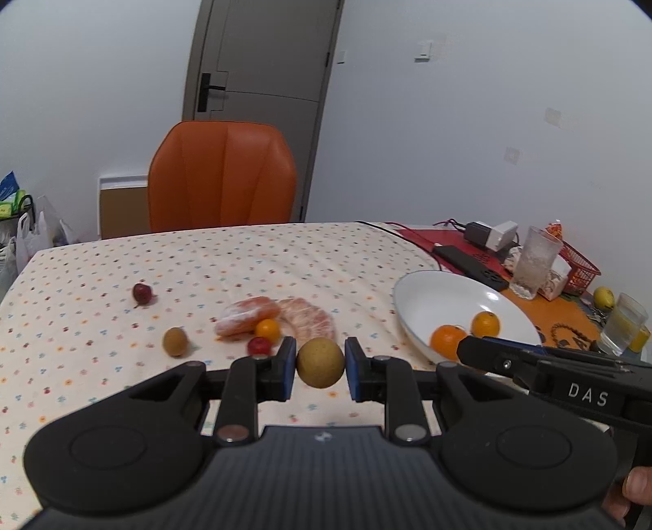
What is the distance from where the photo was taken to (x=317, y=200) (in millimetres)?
2002

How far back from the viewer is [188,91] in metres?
1.37

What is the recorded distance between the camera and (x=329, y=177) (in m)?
1.83

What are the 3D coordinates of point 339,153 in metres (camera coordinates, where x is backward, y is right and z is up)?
(-1.701, 0.099, 0.703)

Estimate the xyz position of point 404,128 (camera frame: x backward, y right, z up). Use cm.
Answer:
(-121.3, 36.5, 64.3)

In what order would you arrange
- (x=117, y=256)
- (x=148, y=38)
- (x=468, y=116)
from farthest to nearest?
(x=148, y=38) > (x=468, y=116) > (x=117, y=256)

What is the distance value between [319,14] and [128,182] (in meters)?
1.57

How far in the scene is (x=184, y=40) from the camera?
119.3 centimetres

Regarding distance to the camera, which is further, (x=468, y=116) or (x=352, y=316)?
(x=468, y=116)

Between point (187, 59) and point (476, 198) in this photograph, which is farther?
point (187, 59)

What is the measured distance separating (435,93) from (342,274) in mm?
1026

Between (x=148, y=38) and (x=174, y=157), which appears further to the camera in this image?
(x=148, y=38)

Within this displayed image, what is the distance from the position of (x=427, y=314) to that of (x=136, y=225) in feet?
5.52

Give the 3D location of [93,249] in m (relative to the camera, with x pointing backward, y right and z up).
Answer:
(-0.383, -0.368, 0.036)

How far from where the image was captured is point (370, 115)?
4.593 ft

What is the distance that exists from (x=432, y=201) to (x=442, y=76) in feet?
1.75

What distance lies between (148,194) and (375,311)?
77.3cm

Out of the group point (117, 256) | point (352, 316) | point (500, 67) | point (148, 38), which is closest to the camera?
point (352, 316)

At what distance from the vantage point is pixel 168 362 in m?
0.25

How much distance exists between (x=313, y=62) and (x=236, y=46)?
511 mm

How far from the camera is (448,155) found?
1.03 metres

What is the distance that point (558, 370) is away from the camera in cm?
9.0

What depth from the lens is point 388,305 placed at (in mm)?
388
